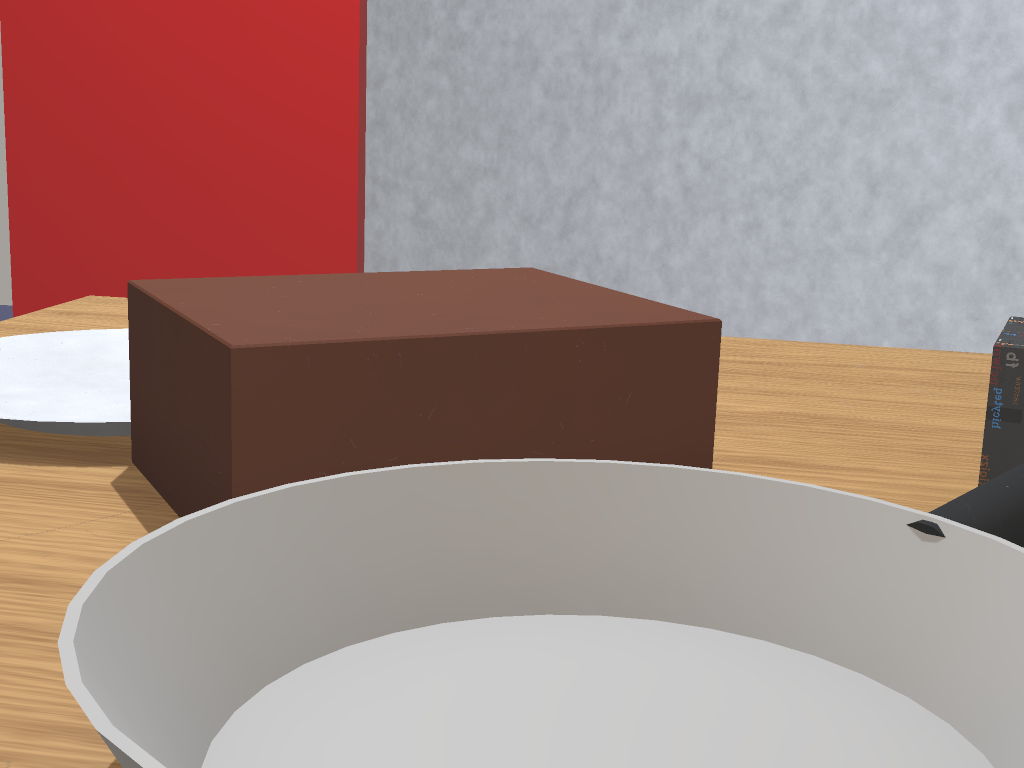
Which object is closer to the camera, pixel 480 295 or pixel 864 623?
pixel 864 623

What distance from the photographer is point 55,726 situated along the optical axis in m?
0.338

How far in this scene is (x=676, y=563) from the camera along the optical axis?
1.354 ft

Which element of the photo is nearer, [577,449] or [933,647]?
[933,647]

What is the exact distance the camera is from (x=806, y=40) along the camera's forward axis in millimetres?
3399

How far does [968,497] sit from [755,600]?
0.221 ft

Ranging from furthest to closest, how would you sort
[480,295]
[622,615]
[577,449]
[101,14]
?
[101,14] → [480,295] → [577,449] → [622,615]

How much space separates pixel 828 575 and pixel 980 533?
0.150 ft

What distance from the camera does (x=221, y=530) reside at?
0.364 metres

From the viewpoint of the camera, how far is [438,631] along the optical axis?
15.54 inches

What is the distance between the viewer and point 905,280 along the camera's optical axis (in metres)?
3.283

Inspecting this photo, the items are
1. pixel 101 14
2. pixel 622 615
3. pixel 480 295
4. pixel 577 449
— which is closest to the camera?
pixel 622 615

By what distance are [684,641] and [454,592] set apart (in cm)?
6.9

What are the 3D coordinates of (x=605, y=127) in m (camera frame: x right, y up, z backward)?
(0.267, 0.731, -3.908)

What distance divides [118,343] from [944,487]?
0.443 m

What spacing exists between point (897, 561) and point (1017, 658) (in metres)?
0.051

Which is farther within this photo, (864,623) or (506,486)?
(506,486)

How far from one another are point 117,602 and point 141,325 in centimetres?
23.9

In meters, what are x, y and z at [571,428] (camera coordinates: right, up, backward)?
(0.021, -0.016, -0.486)

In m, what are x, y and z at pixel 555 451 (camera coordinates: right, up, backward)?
(0.015, -0.024, -0.485)

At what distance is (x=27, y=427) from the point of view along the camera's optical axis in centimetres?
61.0

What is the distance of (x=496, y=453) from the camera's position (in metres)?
0.474

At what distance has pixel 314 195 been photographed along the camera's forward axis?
2099 millimetres
